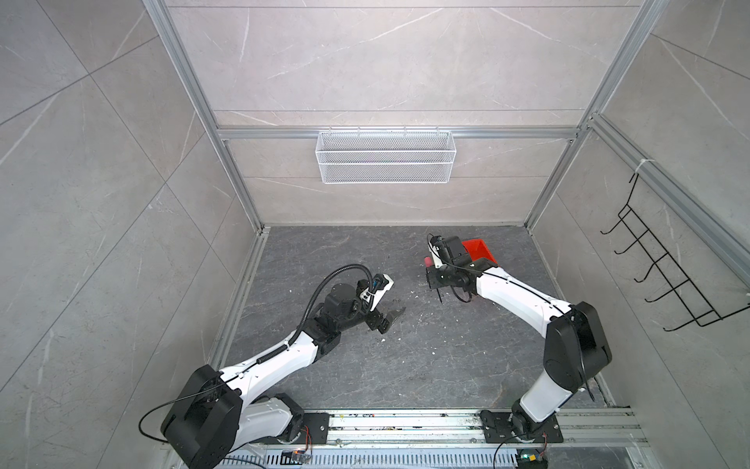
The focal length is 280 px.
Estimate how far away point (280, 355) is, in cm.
51.8
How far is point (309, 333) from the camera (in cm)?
60.0
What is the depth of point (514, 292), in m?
0.556
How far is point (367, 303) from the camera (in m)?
0.715
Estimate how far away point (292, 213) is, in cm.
122.4
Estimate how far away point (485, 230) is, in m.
1.228
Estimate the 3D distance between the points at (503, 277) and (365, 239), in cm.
68.4
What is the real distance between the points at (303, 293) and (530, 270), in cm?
85.9
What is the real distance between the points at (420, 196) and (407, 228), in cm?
14.5
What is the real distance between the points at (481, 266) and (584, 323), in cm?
21.8
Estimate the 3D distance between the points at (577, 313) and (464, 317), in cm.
48.0
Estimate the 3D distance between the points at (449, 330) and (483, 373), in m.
0.157
